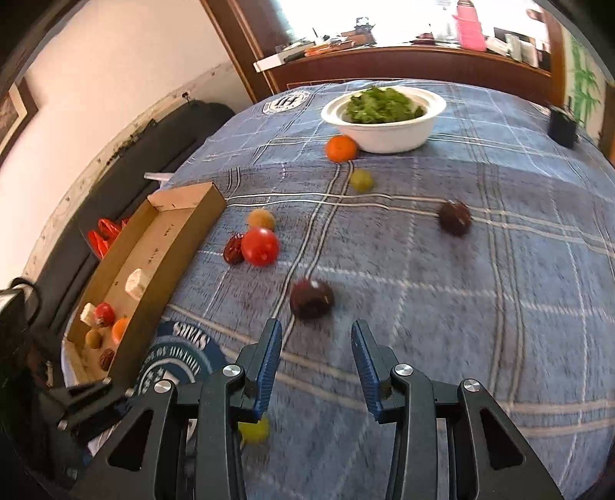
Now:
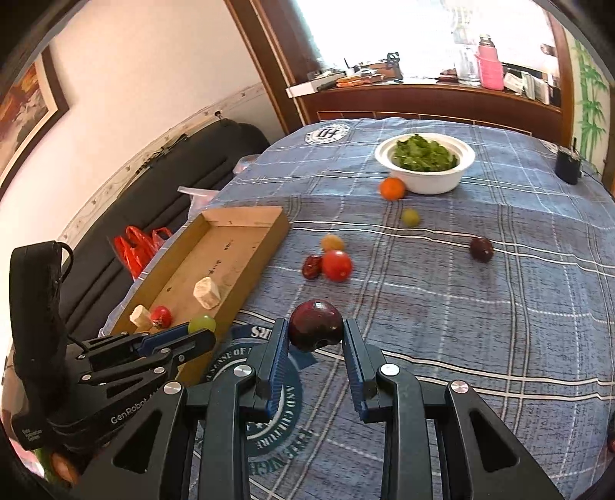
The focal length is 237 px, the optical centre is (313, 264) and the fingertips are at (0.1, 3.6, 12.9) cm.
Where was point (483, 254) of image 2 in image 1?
[457, 224]
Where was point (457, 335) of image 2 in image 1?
[414, 343]
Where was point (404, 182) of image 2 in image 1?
[356, 140]
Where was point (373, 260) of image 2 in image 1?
[307, 237]
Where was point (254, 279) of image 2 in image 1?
[181, 267]
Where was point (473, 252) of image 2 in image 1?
[443, 222]
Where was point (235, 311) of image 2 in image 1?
[162, 305]
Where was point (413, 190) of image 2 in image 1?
[367, 148]
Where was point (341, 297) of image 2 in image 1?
[265, 286]
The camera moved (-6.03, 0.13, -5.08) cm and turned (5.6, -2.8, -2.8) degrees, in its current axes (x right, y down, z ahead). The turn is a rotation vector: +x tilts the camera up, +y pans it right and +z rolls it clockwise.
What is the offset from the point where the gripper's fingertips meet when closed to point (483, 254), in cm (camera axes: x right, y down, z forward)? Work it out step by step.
In image 1: (457, 224)
Lens distortion: too large to triangulate
Estimated depth ≈ 19.9 cm
Right of the camera ≈ 17.5 cm
Down from the camera ≈ -1.1 cm
From the fingertips = (right, down, depth) − fingertips = (17.5, -1.1, 19.9) − (0.1, 3.6, 12.9) = (17.4, -4.7, 7.0) cm
Between the fingers? no
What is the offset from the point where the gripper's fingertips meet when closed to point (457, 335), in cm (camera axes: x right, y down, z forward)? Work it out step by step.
In image 1: (414, 343)
Lens distortion: too large to triangulate
Estimated depth ≈ 17.0 cm
Right of the camera ≈ 12.4 cm
Down from the camera ≈ 6.1 cm
From the fingertips = (right, down, depth) − fingertips = (12.4, 6.1, 17.0) − (0.1, 3.6, 12.9) = (12.3, 2.5, 4.1) cm
Between the fingers? no
